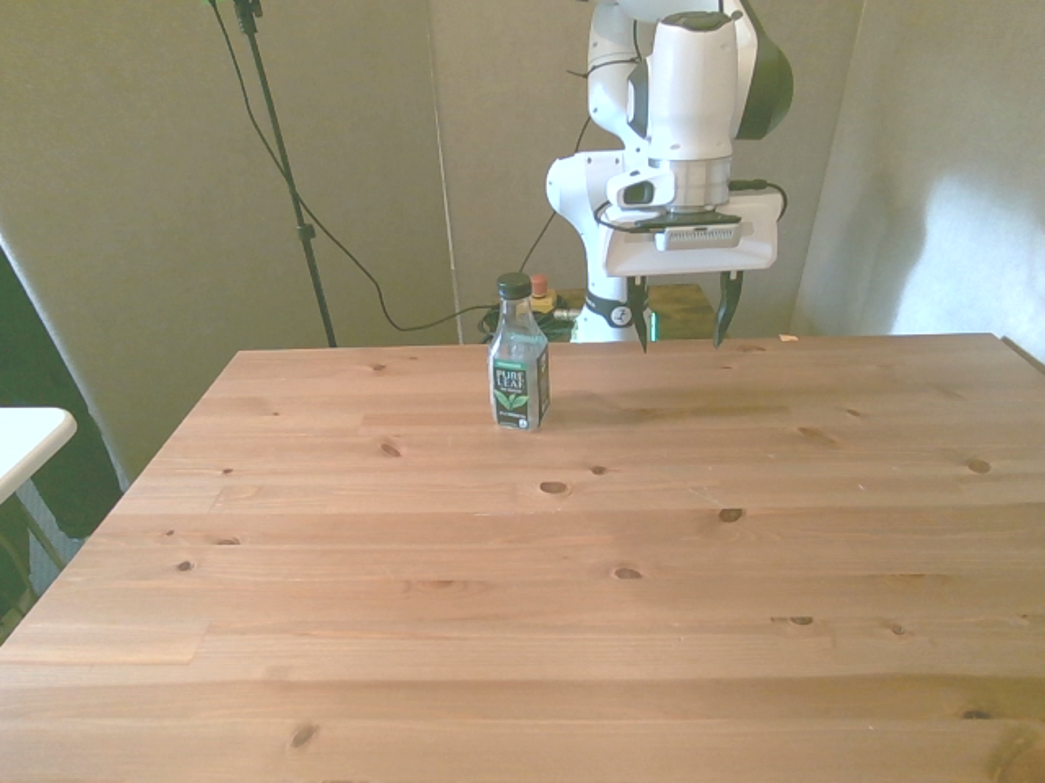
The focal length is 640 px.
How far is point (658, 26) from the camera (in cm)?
62.0
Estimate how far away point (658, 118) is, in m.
0.633
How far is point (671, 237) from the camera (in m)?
0.694
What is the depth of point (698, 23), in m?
0.588
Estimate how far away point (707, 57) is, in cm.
59.0
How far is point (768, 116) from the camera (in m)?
0.692
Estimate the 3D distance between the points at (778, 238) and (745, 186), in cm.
6.7
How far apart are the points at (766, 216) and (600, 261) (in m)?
0.181
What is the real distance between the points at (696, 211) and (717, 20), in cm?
17.3
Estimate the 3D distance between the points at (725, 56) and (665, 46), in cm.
5.7
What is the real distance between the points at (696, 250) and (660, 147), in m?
0.117
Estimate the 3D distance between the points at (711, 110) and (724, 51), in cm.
5.1
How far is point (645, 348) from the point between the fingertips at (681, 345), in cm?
4.6
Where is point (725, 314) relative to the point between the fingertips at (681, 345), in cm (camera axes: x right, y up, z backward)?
4.3, 3.4, 3.1
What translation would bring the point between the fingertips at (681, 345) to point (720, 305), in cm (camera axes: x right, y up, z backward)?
3.6, 4.2, 3.5
